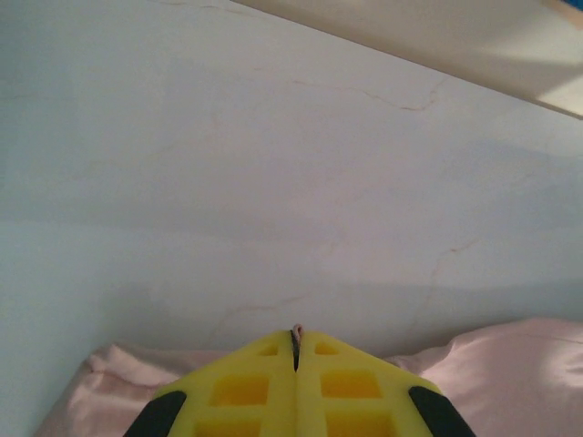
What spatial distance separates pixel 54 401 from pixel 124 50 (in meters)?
0.26

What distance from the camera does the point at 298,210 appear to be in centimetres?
32.7

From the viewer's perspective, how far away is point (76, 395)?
233 mm

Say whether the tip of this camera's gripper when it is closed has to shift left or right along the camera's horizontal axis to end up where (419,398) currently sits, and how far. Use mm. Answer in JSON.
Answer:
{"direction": "right", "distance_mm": 20}

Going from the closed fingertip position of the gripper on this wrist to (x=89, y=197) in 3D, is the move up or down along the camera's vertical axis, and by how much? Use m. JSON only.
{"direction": "up", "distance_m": 0.050}

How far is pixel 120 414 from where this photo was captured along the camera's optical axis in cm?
24.1

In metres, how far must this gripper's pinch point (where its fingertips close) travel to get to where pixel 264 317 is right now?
0.21

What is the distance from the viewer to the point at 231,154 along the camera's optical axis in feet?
1.02

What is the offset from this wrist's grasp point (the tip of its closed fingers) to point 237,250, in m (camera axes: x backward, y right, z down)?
(-0.203, -0.047, -0.008)

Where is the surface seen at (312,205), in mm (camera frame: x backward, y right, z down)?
(-335, 19, -12)

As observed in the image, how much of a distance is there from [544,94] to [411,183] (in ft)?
0.97

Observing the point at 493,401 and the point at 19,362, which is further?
the point at 493,401

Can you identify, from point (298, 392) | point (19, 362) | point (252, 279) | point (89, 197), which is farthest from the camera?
point (252, 279)

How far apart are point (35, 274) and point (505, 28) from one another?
495mm

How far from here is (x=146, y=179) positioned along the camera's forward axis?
278mm

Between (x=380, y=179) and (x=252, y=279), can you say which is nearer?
(x=252, y=279)

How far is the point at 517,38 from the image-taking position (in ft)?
1.31

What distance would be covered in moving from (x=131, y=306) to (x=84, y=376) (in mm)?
52

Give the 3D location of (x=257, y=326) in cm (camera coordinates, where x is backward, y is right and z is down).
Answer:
(-29.1, -2.8, 8.8)

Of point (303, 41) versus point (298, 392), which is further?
point (303, 41)

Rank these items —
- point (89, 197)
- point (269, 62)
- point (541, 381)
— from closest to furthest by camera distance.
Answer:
1. point (89, 197)
2. point (269, 62)
3. point (541, 381)

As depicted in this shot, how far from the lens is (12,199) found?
0.24 meters

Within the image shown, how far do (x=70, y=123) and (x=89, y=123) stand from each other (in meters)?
0.01

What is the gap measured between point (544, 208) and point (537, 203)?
0.01m

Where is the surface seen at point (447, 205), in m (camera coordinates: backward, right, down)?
(-0.409, 0.178, -0.015)

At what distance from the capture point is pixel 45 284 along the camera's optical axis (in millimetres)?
238

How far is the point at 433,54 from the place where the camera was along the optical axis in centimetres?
42.8
